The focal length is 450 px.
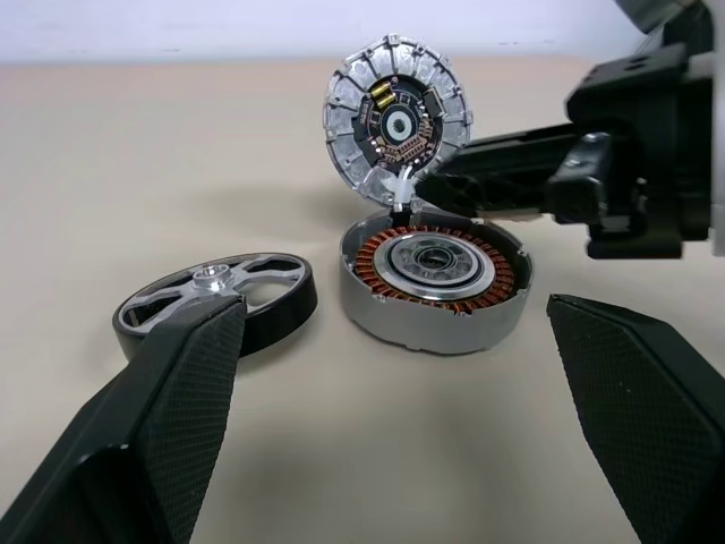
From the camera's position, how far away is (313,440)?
153 mm

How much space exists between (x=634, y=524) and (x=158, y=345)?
0.273 feet

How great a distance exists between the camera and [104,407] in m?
0.061

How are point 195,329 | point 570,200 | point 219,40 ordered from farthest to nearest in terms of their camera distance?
1. point 219,40
2. point 570,200
3. point 195,329

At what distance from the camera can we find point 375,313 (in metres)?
0.194

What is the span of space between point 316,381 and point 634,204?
0.127 metres

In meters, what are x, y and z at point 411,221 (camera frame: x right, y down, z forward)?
(0.028, -0.033, 0.255)

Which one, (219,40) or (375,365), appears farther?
(219,40)

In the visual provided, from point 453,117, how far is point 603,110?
5.32 inches

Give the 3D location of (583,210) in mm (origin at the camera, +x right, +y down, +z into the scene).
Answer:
(55, -17, 110)

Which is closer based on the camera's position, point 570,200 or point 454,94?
point 570,200

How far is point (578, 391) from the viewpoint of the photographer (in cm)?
9.2

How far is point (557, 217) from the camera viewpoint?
0.115 meters

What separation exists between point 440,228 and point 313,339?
10.1 cm

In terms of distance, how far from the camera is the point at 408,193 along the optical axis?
0.250m

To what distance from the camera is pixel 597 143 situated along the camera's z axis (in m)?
0.125

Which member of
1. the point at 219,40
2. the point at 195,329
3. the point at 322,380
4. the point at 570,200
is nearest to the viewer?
the point at 195,329

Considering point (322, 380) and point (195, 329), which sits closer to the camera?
point (195, 329)

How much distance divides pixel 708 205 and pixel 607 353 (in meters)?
0.077

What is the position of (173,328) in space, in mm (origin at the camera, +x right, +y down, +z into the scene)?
(-32, 8, 76)

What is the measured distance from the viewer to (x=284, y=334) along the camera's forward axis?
0.173 metres

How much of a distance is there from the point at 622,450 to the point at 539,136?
4.61 inches

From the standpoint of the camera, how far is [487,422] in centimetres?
16.3
